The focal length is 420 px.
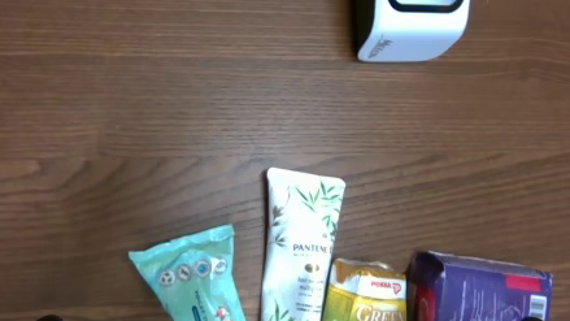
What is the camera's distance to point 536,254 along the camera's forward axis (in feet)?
1.444

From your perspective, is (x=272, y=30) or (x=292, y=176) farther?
(x=272, y=30)

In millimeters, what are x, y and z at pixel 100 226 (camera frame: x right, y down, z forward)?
(-157, 56, 353)

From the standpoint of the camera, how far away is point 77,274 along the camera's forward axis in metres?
0.345

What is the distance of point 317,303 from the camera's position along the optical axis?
34.9cm

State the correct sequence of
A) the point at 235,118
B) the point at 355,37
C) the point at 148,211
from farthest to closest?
the point at 355,37, the point at 235,118, the point at 148,211

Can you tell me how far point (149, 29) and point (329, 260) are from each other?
0.259 metres

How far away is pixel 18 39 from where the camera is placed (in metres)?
0.357

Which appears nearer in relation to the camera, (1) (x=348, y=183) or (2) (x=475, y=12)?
(1) (x=348, y=183)

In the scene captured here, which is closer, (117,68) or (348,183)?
(117,68)

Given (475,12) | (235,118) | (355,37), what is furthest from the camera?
(475,12)

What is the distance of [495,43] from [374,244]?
0.827 feet

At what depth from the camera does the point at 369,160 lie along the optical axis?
0.411 meters

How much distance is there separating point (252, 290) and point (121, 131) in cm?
18.1

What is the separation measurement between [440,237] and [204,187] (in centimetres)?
23.8

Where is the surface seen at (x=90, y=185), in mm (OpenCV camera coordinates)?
(-165, 21, 355)

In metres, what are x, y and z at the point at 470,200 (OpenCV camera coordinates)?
(0.190, 0.042, 0.430)

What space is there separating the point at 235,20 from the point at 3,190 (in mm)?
247

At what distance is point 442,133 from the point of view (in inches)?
16.96

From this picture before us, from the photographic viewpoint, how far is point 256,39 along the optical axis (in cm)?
40.0

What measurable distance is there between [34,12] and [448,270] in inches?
16.38

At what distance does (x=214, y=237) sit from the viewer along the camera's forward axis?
0.356 meters

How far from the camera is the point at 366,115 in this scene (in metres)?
0.416
